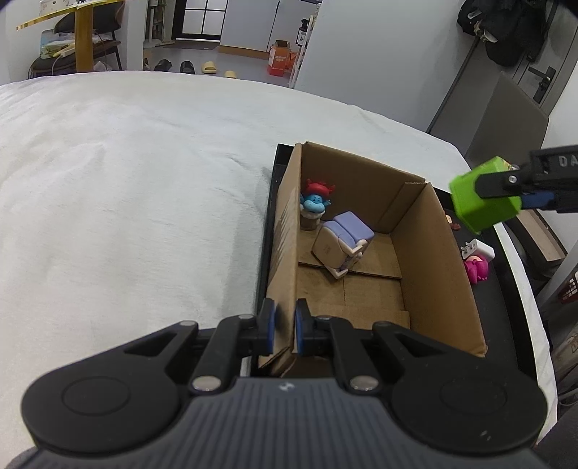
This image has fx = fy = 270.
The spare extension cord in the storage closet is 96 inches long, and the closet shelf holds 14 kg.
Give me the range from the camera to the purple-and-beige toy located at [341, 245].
245 mm.
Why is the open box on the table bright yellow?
It isn't yellow; it's brown.
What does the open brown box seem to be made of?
Cardboard
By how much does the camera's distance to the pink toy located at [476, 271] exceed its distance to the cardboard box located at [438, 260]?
92 mm.
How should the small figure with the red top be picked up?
Gently, without hitting the box sides
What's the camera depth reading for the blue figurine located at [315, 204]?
279 mm.
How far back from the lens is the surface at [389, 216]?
308 mm.
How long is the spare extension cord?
96 inches
